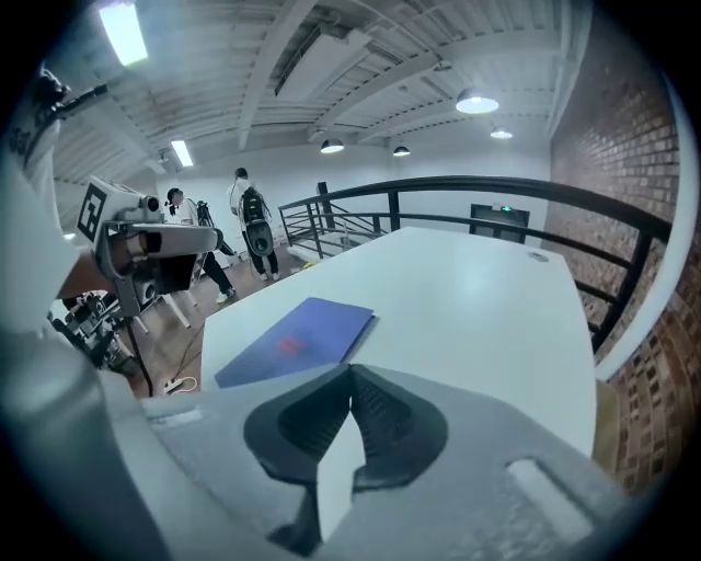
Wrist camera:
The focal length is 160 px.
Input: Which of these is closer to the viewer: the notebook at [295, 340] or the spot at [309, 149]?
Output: The notebook at [295, 340] is closer to the camera.
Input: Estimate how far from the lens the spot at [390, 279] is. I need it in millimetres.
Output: 331 millimetres or so.
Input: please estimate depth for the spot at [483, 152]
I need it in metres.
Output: It's 3.270 metres away.
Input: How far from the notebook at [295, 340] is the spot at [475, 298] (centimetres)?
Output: Looks like 29.0 centimetres.
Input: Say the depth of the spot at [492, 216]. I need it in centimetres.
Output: The depth is 426.0 centimetres.
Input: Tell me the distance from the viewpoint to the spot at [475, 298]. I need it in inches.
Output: I'd estimate 9.2 inches.
